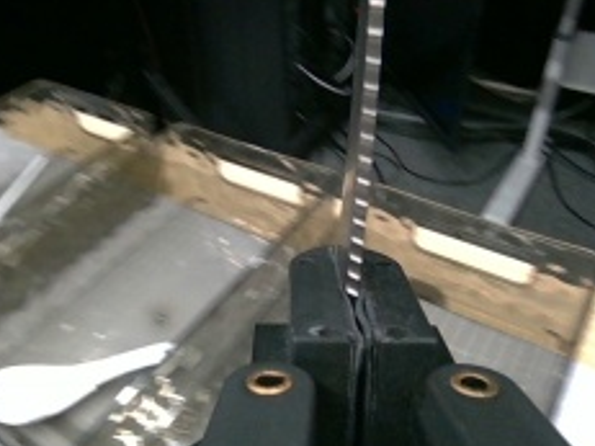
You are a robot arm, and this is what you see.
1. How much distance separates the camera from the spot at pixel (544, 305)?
14.6in
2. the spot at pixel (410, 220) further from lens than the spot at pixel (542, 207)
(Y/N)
N
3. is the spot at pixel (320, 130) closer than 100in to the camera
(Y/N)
Y
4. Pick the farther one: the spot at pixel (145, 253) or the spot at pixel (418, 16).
the spot at pixel (418, 16)
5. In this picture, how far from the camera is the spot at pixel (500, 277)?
15.0in
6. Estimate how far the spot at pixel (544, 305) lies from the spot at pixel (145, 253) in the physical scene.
11.8in
